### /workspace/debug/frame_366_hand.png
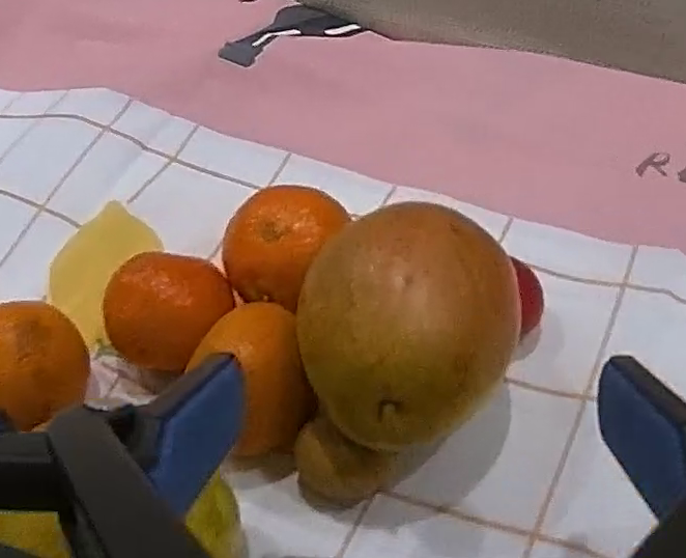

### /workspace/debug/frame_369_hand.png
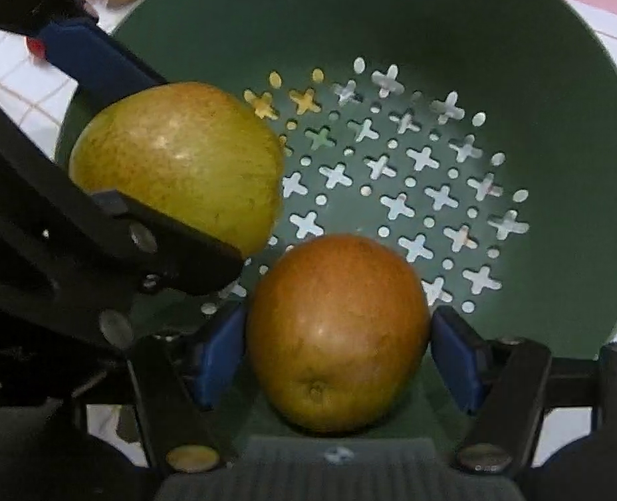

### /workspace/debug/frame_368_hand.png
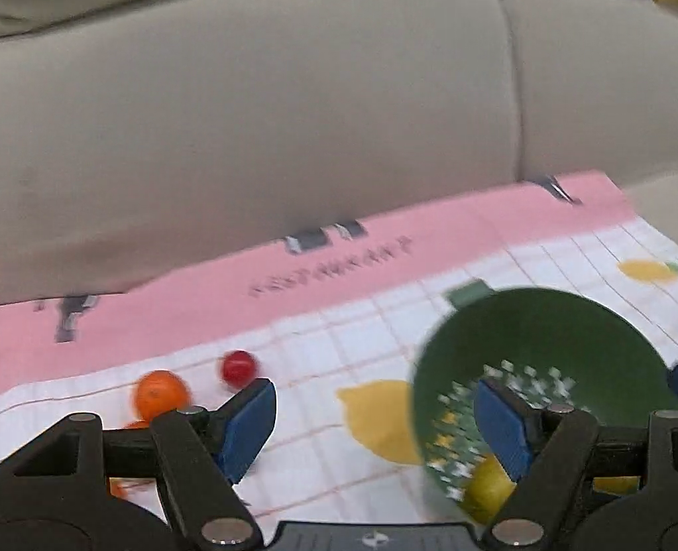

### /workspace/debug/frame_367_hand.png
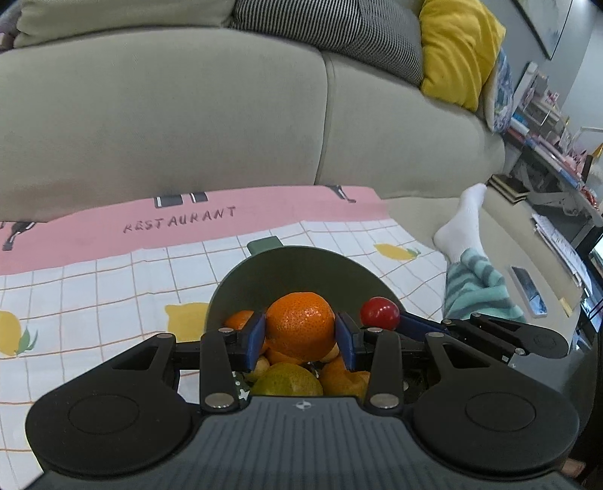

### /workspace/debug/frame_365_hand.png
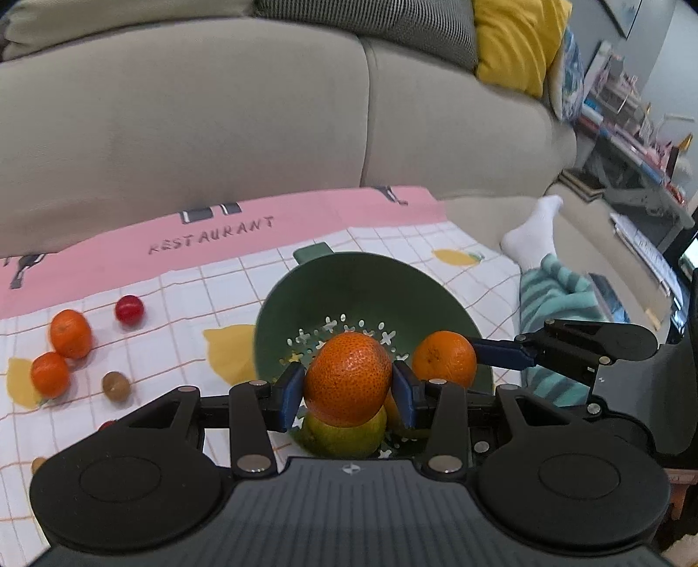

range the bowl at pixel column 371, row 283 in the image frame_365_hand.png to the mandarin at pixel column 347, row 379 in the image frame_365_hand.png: 0.19 m
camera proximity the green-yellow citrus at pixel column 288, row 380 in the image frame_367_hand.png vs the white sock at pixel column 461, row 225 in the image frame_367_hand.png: the green-yellow citrus
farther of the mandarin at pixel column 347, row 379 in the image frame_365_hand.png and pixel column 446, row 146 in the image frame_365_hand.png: pixel column 446, row 146 in the image frame_365_hand.png
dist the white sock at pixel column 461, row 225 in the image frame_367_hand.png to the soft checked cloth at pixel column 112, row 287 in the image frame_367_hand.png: 0.61 m
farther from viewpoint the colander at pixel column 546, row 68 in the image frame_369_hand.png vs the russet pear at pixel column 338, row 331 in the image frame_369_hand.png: the colander
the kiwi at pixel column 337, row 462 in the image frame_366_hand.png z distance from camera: 0.21 m
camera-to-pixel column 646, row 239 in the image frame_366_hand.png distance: 0.27 m
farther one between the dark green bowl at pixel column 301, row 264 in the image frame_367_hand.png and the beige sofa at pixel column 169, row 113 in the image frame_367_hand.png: the beige sofa
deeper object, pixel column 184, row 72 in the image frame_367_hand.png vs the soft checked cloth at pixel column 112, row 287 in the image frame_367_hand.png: pixel column 184, row 72 in the image frame_367_hand.png
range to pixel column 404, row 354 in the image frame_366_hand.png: 0.18 m
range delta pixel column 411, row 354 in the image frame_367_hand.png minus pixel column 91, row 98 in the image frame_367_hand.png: -0.18 m
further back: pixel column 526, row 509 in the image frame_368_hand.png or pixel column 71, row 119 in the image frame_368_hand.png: pixel column 71, row 119 in the image frame_368_hand.png
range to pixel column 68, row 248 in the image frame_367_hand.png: 0.27 m
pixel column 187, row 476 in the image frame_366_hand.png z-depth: 0.11 m
